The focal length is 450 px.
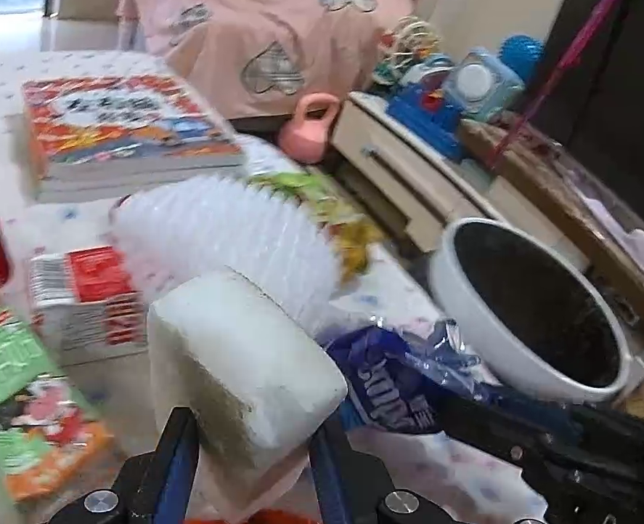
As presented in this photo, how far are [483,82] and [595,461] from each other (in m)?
1.307

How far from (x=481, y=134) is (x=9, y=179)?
1048 millimetres

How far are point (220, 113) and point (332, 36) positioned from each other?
45.5 centimetres

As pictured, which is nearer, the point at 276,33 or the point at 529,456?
the point at 529,456

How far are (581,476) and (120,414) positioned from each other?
0.599ft

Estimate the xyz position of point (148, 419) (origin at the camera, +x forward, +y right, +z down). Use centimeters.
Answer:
(17.8, -7.5, 6.9)

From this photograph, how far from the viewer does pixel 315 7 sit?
1335 millimetres

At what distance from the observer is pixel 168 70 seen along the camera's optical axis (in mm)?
526

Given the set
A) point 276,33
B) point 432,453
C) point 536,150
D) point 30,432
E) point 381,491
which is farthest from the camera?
point 276,33

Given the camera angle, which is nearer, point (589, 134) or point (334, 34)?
point (589, 134)

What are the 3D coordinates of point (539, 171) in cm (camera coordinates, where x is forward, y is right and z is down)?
(100.2, 54.2, -22.8)

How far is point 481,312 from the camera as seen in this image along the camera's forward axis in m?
0.288

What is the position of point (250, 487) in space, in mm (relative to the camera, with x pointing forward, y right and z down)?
(107, -18, 60)

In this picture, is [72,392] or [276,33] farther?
[276,33]

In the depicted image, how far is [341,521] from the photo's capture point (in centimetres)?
7.4

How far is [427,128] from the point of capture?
4.031 ft

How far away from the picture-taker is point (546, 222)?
96.5cm

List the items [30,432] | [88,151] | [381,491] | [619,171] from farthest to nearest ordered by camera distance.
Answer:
[619,171] → [88,151] → [30,432] → [381,491]

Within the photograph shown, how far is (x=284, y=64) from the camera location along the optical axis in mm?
1364

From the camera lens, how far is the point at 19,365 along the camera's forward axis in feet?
0.466

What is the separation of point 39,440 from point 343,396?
109mm

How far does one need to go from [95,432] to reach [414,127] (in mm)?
1272

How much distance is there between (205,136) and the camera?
350 millimetres
